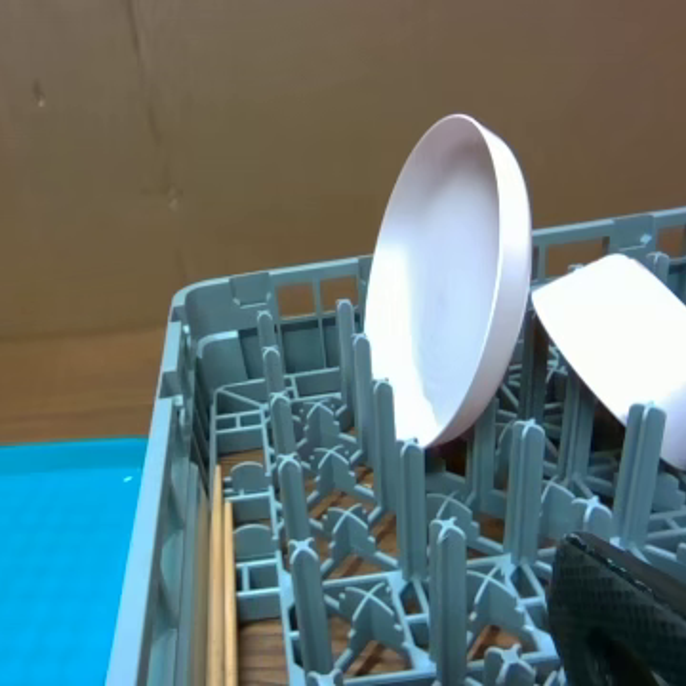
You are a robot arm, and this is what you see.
Q1. Is the white plate at 450,277 sitting left or right of the fingertips? Return JSON.
A1. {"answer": "right"}

Q2. How far must the jaws travel forward to reach the level of the white plate at 450,277, in millimetres? Return JSON.
A2. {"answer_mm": 275}

